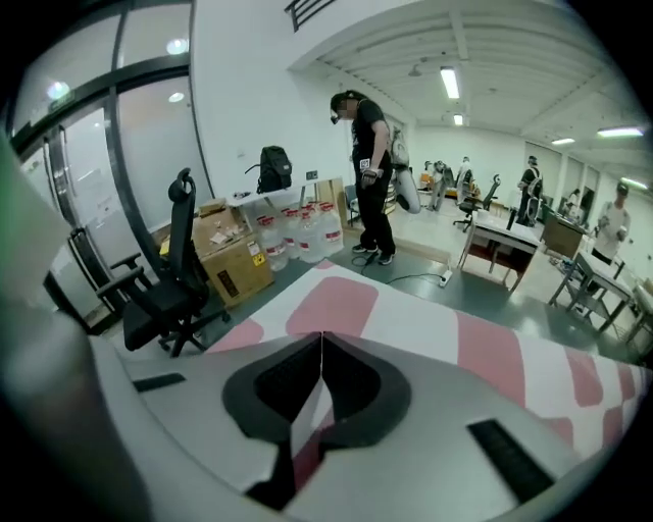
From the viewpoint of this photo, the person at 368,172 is 92.1 centimetres away.
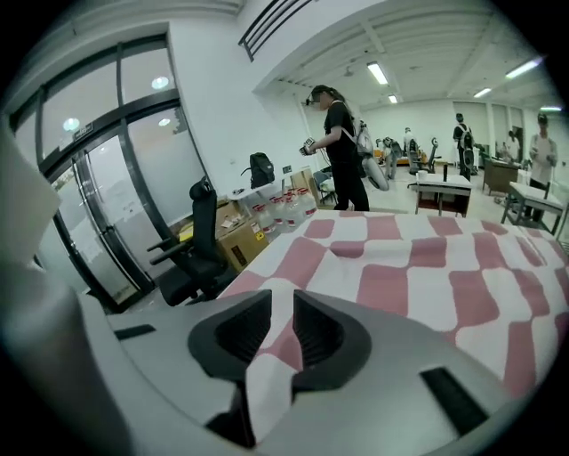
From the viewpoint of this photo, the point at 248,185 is 209.3 centimetres away.
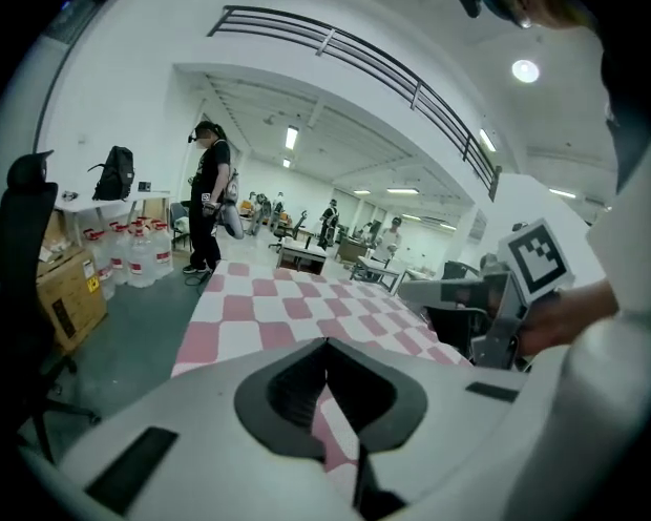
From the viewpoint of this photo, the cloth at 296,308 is 37.4 centimetres away.
